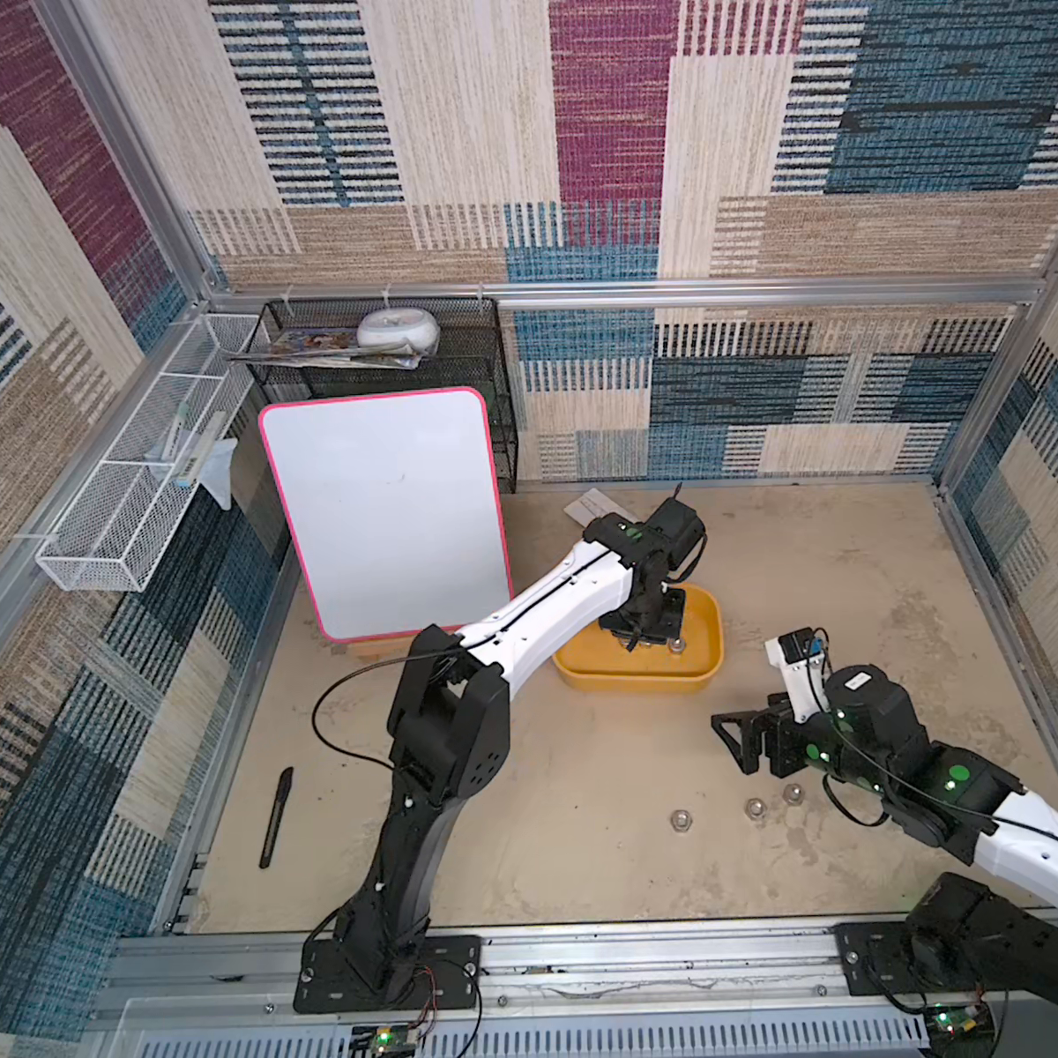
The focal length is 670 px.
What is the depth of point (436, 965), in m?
0.746
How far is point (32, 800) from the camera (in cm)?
66.5
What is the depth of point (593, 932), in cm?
78.1
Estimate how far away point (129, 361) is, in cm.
81.3
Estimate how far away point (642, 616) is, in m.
0.771
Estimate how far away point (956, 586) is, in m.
1.095
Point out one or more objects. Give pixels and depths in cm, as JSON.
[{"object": "magazine on shelf", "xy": [316, 346], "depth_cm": 93.4}]
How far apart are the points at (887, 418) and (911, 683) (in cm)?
47.5
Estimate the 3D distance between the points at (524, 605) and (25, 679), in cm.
50.8
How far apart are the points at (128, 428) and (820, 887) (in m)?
0.971
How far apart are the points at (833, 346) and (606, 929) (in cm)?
89.2
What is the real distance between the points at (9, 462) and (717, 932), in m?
0.894
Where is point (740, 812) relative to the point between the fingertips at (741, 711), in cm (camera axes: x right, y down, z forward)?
1.2, 14.6, 6.6
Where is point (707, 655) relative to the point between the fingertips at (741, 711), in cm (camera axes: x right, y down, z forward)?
-0.7, -3.3, 20.8
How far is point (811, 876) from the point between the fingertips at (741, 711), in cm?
22.9
